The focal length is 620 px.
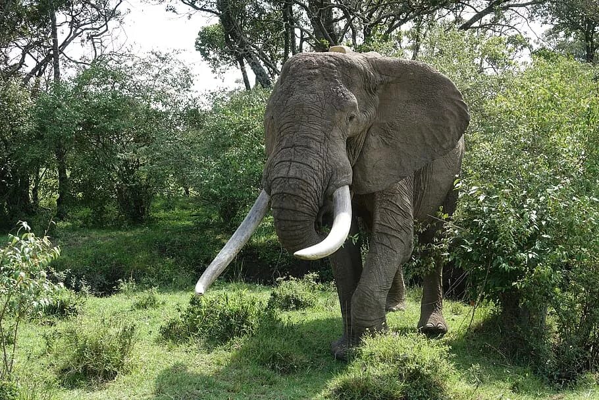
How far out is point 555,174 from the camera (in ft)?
22.8

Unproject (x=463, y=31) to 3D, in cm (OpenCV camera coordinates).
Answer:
(354, -365, 1331)

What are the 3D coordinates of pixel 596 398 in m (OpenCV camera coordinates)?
(2.68, 1.79, 5.56)

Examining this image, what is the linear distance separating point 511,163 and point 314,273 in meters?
4.46

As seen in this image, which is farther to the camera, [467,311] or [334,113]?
[467,311]

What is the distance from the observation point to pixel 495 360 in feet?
21.9

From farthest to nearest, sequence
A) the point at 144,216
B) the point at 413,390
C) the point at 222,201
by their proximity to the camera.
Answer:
the point at 144,216 > the point at 222,201 > the point at 413,390

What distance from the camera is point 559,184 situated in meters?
6.55

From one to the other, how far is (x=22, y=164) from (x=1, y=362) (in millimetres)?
9774

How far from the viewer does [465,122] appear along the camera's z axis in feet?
22.0

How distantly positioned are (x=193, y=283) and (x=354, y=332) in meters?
6.44

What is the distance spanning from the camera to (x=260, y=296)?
9.98 meters

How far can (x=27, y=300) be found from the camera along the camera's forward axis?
527cm

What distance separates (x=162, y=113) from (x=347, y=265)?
34.0 ft

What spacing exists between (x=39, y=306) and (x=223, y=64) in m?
23.4

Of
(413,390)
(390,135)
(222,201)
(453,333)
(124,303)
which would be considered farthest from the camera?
(222,201)

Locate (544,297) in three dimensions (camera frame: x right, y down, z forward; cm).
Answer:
(249, 99, 626)

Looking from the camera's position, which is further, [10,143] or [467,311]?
[10,143]

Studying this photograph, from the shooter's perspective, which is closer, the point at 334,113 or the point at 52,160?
the point at 334,113

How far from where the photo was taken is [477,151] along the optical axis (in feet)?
26.5

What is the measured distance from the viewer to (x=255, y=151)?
12.8m

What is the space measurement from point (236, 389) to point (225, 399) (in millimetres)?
221

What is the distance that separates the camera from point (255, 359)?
627 cm
